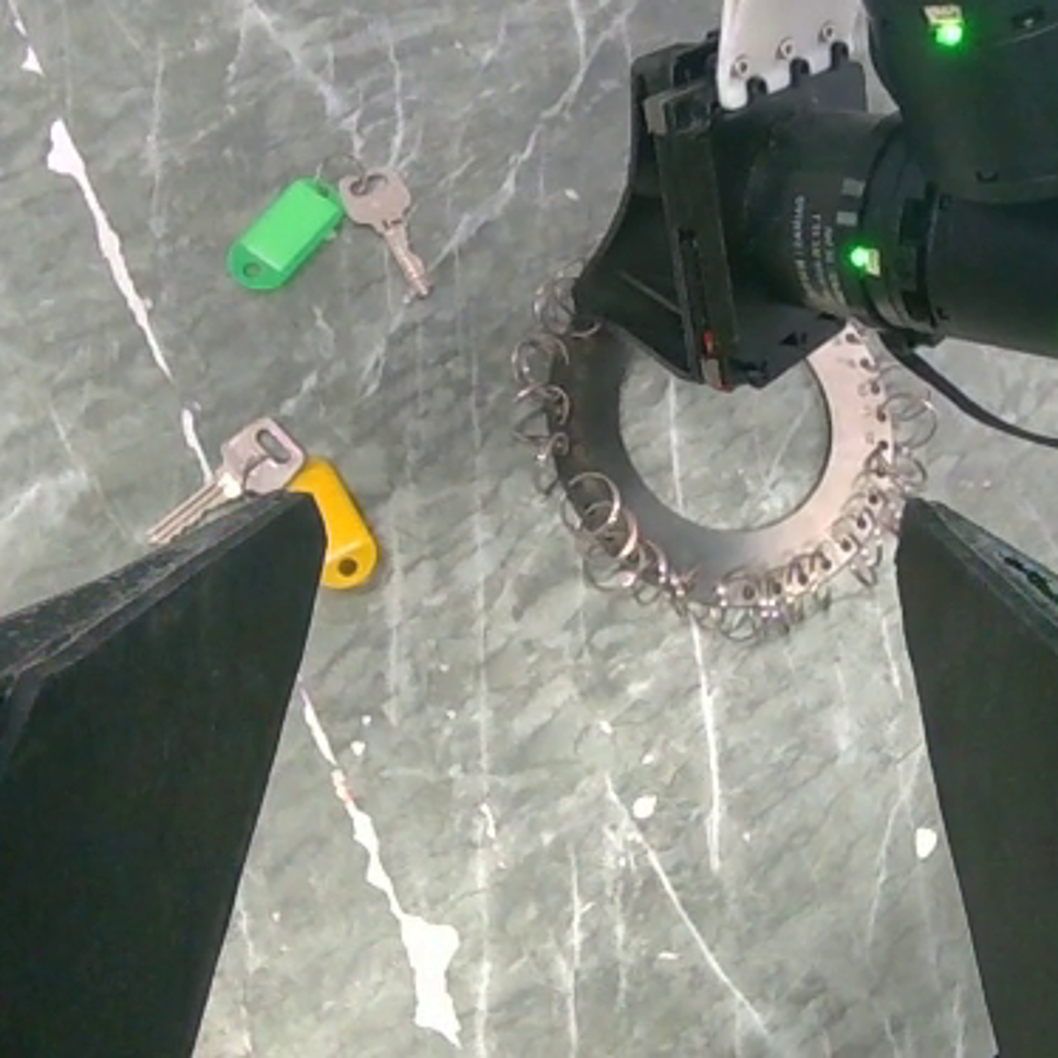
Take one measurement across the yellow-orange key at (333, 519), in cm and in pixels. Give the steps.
Physical size ≈ 4.6 cm
Edges: (311, 457), (357, 585)
Size in the image = √((357 − 311)² + (585 − 457)²) = 136 px
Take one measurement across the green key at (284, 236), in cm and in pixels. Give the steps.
Physical size ≈ 4.6 cm
Edges: (241, 283), (330, 188)
Size in the image = √((330 − 241)² + (283 − 188)²) = 130 px
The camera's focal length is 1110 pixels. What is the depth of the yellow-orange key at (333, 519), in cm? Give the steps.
Depth = focal length × physical size / size in the image = 1110 × 4.6 / 136 = 37.5 cm
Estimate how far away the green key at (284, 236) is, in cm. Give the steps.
Depth = focal length × physical size / size in the image = 1110 × 4.6 / 130 = 39.3 cm
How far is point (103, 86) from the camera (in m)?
0.388
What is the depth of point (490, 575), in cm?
37.9
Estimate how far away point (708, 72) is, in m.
0.299
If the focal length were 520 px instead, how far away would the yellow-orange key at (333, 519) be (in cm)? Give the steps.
Depth = focal length × physical size / size in the image = 520 × 4.6 / 136 = 17.6 cm
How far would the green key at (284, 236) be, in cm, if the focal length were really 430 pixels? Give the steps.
Depth = focal length × physical size / size in the image = 430 × 4.6 / 130 = 15.2 cm
